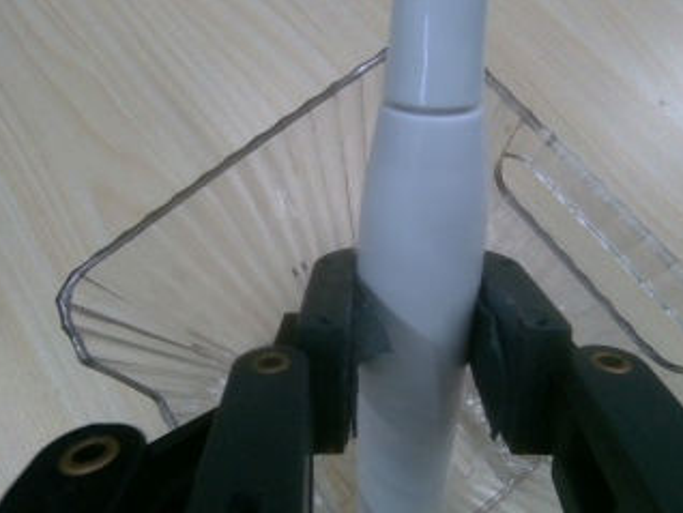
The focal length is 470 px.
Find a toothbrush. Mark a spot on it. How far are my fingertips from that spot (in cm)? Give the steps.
Where the fingertips would meet: at (405, 282), depth ~ 11.2 cm
Toothbrush: at (424, 192), depth ~ 7.7 cm
Ahead = object depth - fingertip depth = 7.7 - 11.2 = -3.5 cm
Right of the fingertips ~ 0.0 cm
Down from the fingertips ~ -1.7 cm
Straight-line distance = sqrt(ahead**2 + right**2 + down**2) = sqrt((-3.5)**2 + 0.0**2 + (-1.7)**2) = 3.9 cm
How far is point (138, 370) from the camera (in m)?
0.183
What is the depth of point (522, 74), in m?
0.231
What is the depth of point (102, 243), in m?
0.201
